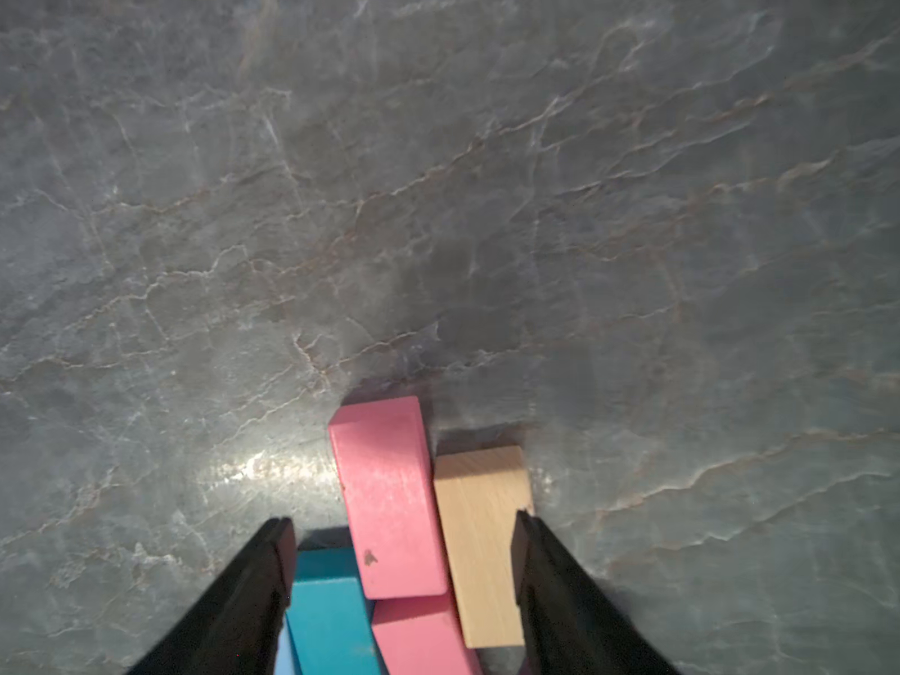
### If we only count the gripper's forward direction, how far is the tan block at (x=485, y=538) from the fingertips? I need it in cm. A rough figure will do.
The forward distance from the fingertips along the approach axis to the tan block at (x=485, y=538) is 2 cm.

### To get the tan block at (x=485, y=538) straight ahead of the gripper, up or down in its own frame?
To aim directly at the tan block at (x=485, y=538), the end effector must shift, in its own frame, down.

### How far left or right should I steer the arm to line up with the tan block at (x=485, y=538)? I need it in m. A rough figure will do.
In the left-right direction, the tan block at (x=485, y=538) is displaced from the claw by 0.03 m right.

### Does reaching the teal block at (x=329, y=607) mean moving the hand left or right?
Horizontally, the teal block at (x=329, y=607) is offset from the gripper to the left.

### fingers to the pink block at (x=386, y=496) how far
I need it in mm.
The separation between the fingertips and the pink block at (x=386, y=496) measures 28 mm.

